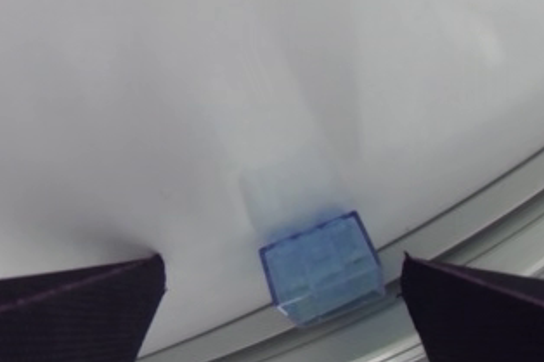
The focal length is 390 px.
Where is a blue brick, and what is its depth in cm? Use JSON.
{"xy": [324, 267], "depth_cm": 10.9}
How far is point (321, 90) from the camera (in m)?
0.082
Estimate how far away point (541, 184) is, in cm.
12.5
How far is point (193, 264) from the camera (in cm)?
12.0
